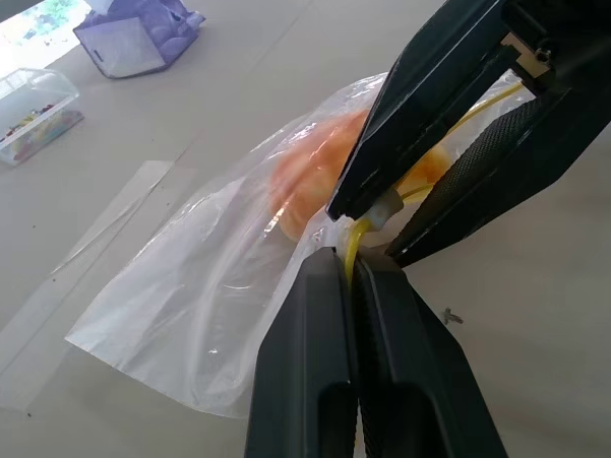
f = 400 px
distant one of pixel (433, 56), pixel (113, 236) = pixel (113, 236)
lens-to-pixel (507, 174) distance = 0.090 m
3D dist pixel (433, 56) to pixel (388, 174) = 0.026 m
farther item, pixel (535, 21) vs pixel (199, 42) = pixel (199, 42)
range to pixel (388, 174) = 0.093 m
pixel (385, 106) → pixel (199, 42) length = 0.492 m
